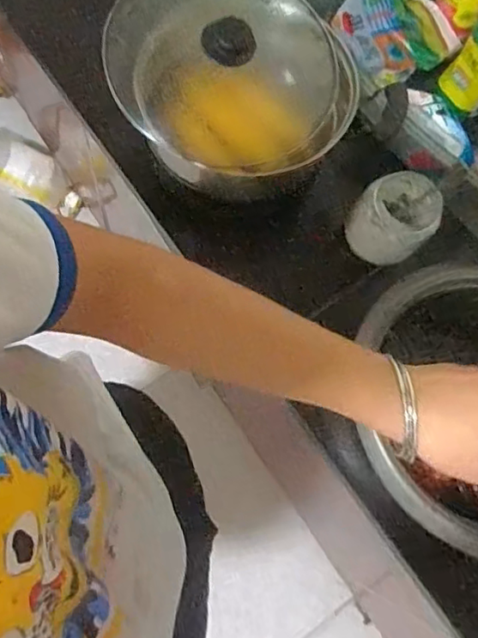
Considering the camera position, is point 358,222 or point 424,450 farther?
point 358,222

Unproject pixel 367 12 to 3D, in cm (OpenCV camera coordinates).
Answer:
(17.4, -41.5, 74.4)

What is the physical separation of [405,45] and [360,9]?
80 millimetres

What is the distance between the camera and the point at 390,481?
579 millimetres

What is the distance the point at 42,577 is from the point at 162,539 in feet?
0.850

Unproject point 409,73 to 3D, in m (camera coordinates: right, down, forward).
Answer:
(0.232, -0.339, 0.775)

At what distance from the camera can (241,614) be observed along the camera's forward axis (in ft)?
4.106

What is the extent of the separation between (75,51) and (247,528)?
106.5 cm

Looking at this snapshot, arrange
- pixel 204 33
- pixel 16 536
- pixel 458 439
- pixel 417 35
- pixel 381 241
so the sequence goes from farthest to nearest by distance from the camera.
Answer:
pixel 417 35 → pixel 381 241 → pixel 204 33 → pixel 458 439 → pixel 16 536

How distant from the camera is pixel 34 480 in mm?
281

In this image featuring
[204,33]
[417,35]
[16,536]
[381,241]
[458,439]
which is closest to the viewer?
[16,536]

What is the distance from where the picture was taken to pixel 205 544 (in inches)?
29.93

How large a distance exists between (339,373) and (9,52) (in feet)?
5.206

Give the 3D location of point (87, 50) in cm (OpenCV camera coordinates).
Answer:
(-29.2, -52.2, 101.6)

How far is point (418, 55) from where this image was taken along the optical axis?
0.752m

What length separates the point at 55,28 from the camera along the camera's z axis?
100.3 centimetres

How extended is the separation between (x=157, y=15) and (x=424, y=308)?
0.455 m

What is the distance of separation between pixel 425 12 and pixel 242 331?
0.556 meters

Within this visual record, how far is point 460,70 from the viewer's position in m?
0.720

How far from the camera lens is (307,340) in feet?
1.286

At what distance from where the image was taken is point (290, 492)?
1.351 m

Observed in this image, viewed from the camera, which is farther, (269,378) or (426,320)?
(426,320)
